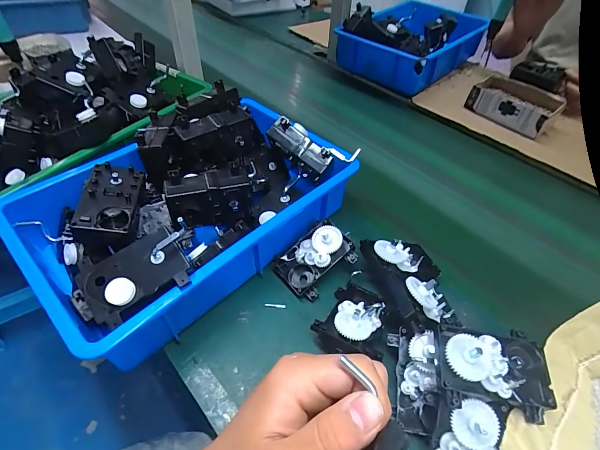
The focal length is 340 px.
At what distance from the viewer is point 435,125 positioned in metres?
0.745

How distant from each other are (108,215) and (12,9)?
1.036m

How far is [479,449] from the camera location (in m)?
0.304

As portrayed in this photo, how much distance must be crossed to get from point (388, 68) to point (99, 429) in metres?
1.307

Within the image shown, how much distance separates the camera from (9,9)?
988 millimetres

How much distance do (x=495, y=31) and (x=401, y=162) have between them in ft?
2.203

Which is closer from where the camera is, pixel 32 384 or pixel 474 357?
pixel 474 357

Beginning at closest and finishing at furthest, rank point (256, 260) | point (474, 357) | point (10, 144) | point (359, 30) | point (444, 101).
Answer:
point (474, 357)
point (256, 260)
point (10, 144)
point (444, 101)
point (359, 30)

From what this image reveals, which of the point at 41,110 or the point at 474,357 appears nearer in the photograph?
the point at 474,357

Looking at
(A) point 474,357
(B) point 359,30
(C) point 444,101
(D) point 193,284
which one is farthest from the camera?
(B) point 359,30

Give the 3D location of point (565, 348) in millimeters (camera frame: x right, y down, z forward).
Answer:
(288, 134, 371)

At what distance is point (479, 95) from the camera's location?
0.843 meters

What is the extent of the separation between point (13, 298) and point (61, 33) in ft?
2.687

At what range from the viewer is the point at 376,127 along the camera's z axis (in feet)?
2.354

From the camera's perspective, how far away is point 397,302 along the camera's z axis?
0.397 meters

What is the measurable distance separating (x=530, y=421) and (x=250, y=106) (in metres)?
0.567

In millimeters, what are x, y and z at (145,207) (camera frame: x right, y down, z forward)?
(-206, -24, 456)

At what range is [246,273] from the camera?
0.444 meters

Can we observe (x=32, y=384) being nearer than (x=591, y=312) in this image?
No

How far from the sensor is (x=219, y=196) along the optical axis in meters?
0.414

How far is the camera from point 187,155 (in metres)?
0.499

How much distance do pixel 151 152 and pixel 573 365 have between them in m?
0.589

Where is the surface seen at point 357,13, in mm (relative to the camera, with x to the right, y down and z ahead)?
(168, -617, 997)
